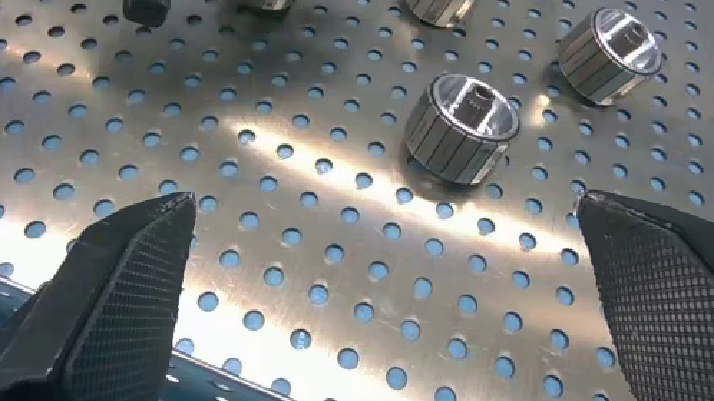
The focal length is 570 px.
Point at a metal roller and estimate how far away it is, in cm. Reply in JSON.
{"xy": [460, 128], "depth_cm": 21.1}
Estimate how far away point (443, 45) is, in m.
0.287
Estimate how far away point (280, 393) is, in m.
0.181
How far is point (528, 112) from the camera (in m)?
0.271
